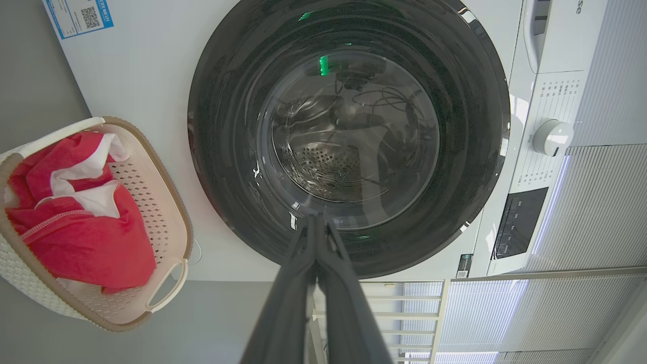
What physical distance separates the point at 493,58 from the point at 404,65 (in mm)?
99

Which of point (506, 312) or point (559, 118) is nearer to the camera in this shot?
point (559, 118)

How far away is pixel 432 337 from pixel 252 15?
6.378 ft

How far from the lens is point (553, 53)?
0.300 metres

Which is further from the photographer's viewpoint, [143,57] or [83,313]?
[143,57]

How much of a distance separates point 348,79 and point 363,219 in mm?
231

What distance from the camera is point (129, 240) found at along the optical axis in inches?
13.72

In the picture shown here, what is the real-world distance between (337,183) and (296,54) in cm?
21.5

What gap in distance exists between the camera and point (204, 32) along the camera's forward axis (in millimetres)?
323

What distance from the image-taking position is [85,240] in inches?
11.74

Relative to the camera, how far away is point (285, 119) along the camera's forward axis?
39.3cm

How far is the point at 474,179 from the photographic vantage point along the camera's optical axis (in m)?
0.345

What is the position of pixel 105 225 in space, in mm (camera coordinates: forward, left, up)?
(320, 293, -67)

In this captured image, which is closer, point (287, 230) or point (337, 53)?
point (337, 53)

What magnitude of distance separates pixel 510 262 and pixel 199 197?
23.59 inches

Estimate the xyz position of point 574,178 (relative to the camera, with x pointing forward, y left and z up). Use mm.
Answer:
(1189, -1273, -15)

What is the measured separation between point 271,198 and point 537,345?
225.4 cm

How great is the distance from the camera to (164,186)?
424 millimetres

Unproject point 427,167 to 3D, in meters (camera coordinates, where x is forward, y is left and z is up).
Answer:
(0.374, -0.159, 0.012)

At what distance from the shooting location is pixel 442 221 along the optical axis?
0.380 metres

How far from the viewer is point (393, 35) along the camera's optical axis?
29.3cm

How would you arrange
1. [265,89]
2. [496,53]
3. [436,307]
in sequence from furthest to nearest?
1. [436,307]
2. [265,89]
3. [496,53]

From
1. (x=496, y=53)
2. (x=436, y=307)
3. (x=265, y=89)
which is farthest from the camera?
(x=436, y=307)
